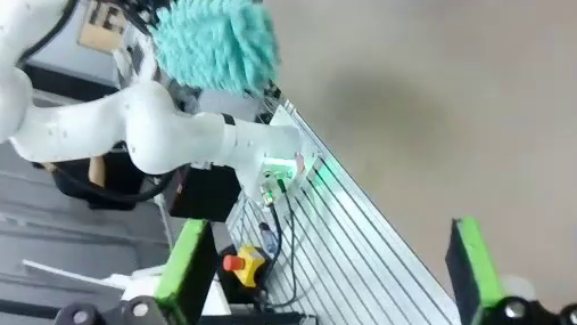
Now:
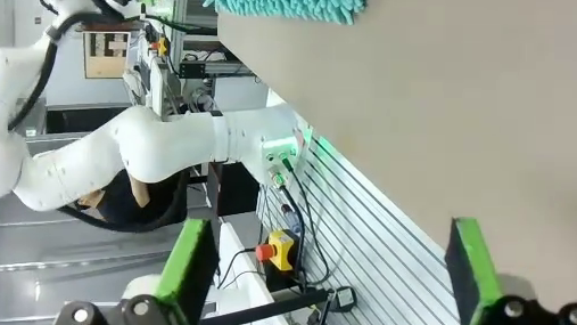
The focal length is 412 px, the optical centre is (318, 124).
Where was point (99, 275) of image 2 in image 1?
[30, 238]
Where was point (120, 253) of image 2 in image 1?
[56, 223]
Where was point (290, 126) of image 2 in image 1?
[293, 149]
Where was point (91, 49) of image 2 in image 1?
[92, 17]
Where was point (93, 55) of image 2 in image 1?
[92, 23]
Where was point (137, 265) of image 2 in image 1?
[72, 240]
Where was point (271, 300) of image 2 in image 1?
[228, 312]
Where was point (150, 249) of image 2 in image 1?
[89, 228]
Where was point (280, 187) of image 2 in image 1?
[268, 204]
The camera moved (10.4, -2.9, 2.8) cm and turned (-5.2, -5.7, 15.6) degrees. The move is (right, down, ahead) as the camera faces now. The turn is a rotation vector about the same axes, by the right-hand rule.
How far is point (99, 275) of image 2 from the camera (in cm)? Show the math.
In image 1: (30, 238)
Lens distortion: too large to triangulate
Depth ≈ 317.1 cm
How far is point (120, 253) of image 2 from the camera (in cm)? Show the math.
In image 1: (56, 223)
Lens distortion: too large to triangulate
Depth ≈ 345.0 cm
